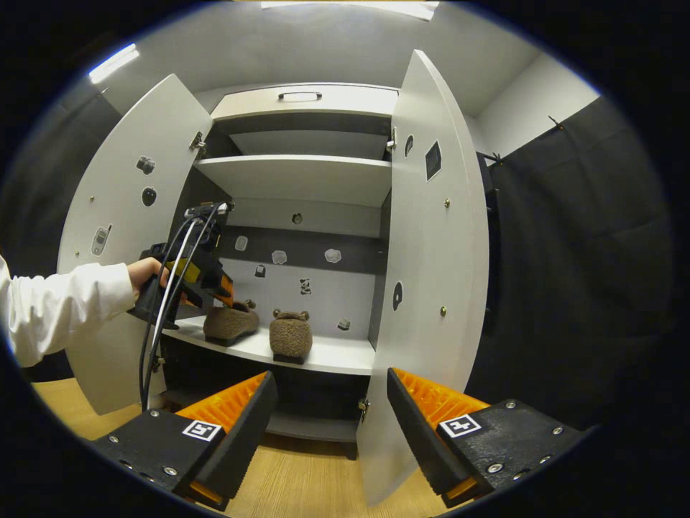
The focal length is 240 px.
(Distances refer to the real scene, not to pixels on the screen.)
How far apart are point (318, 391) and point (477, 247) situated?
2.038ft

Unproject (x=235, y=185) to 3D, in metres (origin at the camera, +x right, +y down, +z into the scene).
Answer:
(-0.323, -0.254, 0.593)

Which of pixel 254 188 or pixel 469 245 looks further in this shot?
pixel 254 188

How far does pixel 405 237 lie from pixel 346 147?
48.9 cm

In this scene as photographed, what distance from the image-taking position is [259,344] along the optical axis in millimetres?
432

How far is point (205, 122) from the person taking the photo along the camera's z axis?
1.339ft

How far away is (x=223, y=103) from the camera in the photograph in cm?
44.7

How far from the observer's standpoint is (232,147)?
591 mm

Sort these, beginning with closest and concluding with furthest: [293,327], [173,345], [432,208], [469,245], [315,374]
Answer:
[469,245] < [432,208] < [293,327] < [173,345] < [315,374]

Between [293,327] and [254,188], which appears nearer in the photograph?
[293,327]

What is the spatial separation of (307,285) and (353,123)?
21.44 inches

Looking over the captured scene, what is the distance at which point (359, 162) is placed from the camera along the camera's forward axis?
0.461 metres

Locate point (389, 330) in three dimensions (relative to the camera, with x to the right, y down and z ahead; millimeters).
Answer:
(64, 114, 304)

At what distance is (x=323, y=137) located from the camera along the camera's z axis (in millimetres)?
571

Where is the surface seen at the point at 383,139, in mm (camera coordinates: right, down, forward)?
(115, -384, 562)

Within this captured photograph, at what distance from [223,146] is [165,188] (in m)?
0.283

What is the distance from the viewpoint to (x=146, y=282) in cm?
22.3

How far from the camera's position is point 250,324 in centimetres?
47.3

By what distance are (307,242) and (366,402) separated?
0.535m

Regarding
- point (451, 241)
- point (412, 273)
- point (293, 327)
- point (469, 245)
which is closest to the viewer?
point (469, 245)

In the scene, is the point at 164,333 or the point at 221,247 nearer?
the point at 164,333

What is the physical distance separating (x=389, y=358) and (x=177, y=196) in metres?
0.560

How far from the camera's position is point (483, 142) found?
4.851 ft
